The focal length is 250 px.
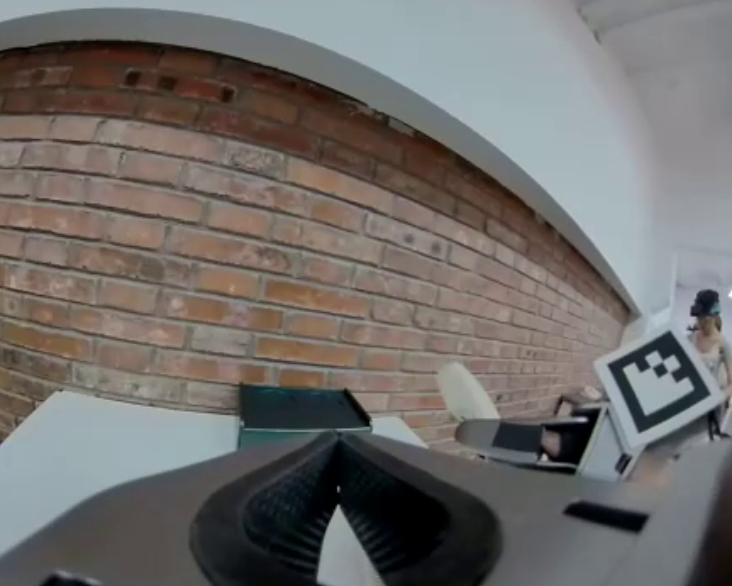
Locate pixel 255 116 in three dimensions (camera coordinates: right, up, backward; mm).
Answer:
(-201, 341, -405)

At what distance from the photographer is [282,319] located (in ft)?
1.595

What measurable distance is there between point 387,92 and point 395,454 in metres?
0.534

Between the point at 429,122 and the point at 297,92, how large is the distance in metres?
0.272

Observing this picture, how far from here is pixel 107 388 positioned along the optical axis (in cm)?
33.7

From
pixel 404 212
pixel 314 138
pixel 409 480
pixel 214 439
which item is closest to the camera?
pixel 409 480

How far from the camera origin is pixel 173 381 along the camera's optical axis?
401mm

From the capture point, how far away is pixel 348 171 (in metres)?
0.504

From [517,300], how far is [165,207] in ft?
3.305

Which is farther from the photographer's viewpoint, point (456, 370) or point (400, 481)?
point (456, 370)

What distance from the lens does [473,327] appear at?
2.431 feet

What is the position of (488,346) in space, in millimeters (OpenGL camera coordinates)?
(401, -169, -791)

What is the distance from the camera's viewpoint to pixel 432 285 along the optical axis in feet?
2.117

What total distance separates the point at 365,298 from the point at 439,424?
0.505m

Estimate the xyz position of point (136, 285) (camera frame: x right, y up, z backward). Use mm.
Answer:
(-408, 19, -354)

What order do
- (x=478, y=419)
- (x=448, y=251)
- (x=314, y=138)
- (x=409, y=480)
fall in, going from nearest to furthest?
(x=409, y=480) < (x=478, y=419) < (x=314, y=138) < (x=448, y=251)

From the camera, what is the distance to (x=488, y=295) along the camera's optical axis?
2.469 feet

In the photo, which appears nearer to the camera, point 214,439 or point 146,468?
point 146,468

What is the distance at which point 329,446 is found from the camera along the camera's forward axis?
9.2 centimetres

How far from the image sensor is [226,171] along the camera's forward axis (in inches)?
15.79

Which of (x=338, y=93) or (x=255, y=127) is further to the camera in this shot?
(x=338, y=93)

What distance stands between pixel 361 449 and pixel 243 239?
1.448ft

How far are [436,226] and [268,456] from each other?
62.7cm
